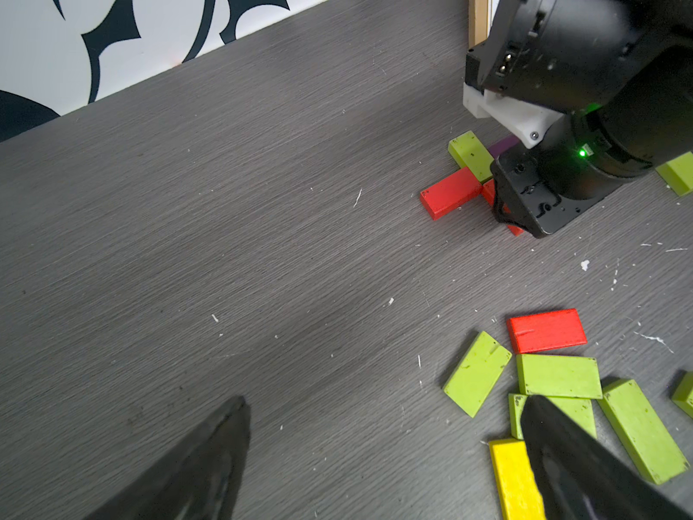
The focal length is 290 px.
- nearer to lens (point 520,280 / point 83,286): point 520,280
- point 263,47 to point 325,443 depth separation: 0.20 m
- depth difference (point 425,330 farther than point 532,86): 0.15 m
